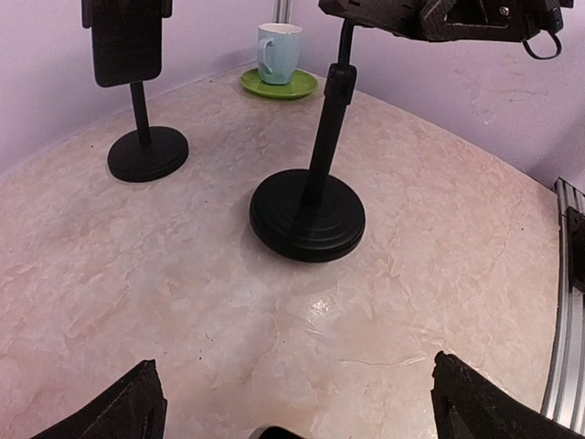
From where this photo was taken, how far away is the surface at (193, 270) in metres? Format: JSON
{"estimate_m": 0.287}
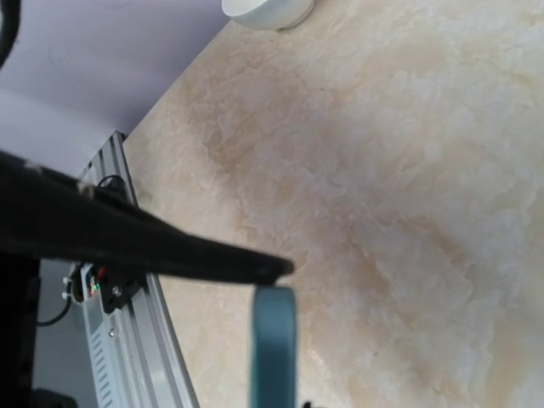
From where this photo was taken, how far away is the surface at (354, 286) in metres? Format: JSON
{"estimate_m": 0.301}
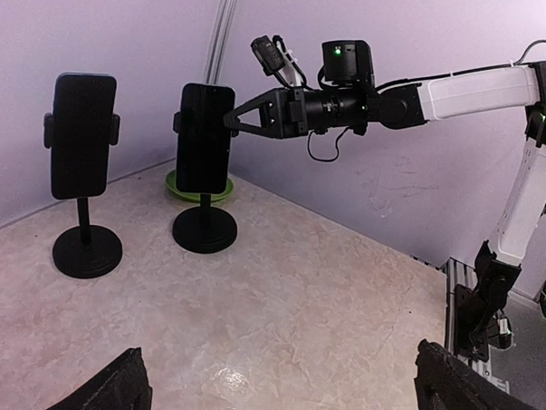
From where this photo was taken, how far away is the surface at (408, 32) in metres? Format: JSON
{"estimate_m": 0.570}
